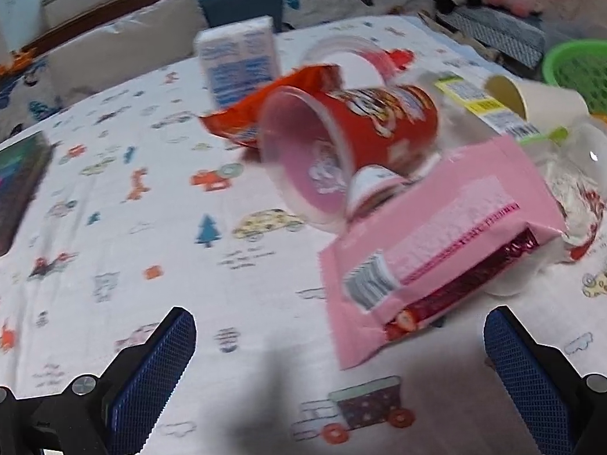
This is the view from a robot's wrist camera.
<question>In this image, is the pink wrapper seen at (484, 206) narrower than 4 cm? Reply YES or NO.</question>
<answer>NO</answer>
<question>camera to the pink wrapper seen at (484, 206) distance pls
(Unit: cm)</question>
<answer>13 cm, roughly.</answer>
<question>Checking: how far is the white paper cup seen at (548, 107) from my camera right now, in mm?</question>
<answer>Maybe 234 mm.</answer>
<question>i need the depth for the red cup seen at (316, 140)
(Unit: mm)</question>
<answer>About 249 mm from the camera.</answer>
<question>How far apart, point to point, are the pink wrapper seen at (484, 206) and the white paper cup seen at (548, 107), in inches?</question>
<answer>Roughly 7 in in a straight line.</answer>
